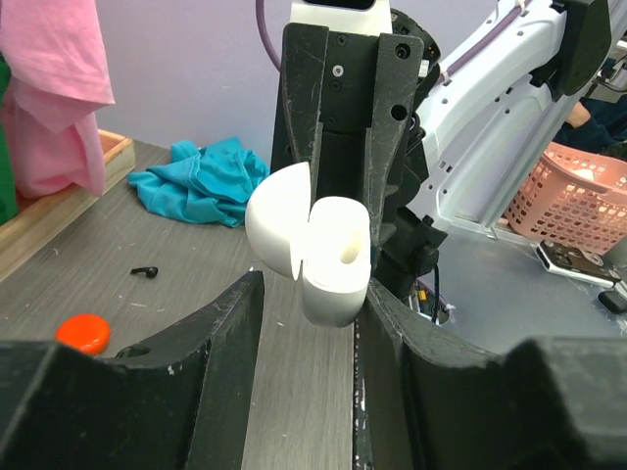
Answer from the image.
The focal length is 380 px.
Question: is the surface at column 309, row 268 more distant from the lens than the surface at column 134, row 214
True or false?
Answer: false

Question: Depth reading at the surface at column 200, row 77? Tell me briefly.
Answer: 70.0 cm, roughly.

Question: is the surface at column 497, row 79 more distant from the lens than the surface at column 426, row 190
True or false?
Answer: false

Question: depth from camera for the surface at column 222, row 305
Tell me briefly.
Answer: 10.6 cm or so.

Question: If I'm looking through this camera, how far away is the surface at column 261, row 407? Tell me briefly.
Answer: Close to 39.2 cm.

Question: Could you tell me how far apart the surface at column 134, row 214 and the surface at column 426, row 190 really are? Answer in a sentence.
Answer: My estimate is 41.8 cm.

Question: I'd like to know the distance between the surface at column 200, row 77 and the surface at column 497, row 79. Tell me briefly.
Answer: Roughly 53.5 cm in a straight line.

